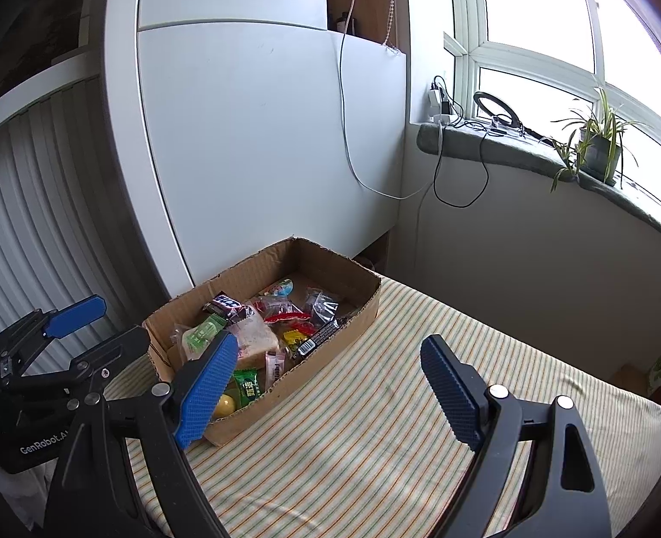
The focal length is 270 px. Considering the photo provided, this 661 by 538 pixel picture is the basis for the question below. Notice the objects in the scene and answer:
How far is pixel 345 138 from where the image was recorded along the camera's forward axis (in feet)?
1.54

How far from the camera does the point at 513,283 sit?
23.86 inches

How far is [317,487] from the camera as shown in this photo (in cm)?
17.9

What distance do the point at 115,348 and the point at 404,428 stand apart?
253 mm

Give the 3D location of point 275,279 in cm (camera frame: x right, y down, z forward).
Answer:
(-8.4, 1.6, 39.9)

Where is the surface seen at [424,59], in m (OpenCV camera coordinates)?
(0.278, -0.606, 0.554)

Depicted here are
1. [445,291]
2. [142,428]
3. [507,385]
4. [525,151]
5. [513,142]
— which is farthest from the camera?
[445,291]

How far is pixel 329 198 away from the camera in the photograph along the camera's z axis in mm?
512

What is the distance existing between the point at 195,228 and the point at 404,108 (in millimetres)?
596

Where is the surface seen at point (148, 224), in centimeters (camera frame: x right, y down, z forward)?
(-21.0, -5.0, 25.1)

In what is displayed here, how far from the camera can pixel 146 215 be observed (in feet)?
0.80

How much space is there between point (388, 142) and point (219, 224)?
0.47m

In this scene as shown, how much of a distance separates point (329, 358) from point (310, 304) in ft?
0.23

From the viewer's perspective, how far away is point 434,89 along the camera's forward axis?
0.63 m

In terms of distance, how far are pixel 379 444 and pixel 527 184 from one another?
62.0 cm

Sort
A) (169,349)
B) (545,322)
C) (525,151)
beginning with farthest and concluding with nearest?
(545,322), (525,151), (169,349)

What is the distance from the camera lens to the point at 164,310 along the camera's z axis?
277 millimetres

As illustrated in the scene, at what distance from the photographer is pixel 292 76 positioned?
0.32 meters

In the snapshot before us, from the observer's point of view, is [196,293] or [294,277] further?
[294,277]

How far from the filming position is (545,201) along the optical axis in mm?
462

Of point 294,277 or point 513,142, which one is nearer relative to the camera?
point 294,277

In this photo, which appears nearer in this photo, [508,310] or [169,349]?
[169,349]

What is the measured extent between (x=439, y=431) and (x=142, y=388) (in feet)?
1.16
